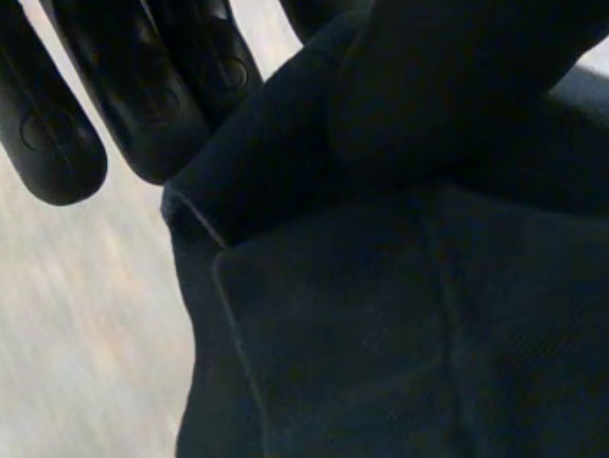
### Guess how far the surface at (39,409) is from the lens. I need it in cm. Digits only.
53.9

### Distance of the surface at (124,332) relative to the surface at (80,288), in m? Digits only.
0.050

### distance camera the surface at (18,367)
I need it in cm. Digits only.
53.1

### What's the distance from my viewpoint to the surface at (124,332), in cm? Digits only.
55.0

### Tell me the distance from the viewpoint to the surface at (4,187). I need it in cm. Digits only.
51.3

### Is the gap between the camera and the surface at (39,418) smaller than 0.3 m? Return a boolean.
False

